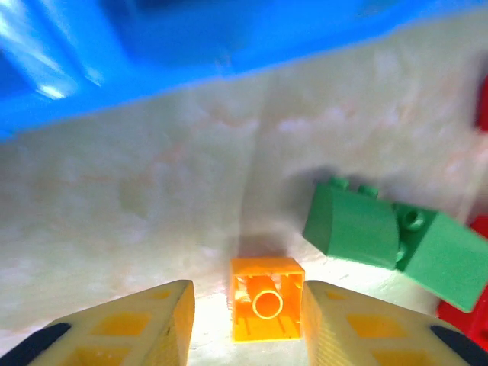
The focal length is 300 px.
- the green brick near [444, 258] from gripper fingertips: 3.6 inches
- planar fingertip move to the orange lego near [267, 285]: 0.3 inches right, 1.3 inches down
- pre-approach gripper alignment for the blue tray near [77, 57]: 1.7 inches left, 2.5 inches up
